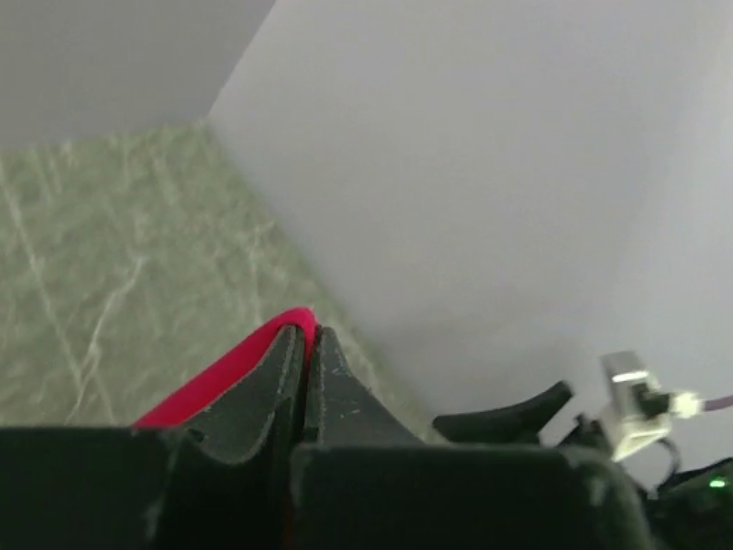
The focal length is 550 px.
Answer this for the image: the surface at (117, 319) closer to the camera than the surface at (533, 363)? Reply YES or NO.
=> YES
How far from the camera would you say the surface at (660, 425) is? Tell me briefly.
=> Seen from the camera, the surface at (660, 425) lies at a depth of 16.2 in.
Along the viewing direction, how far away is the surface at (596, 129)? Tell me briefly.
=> The z-distance from the camera to the surface at (596, 129) is 25.4 in.
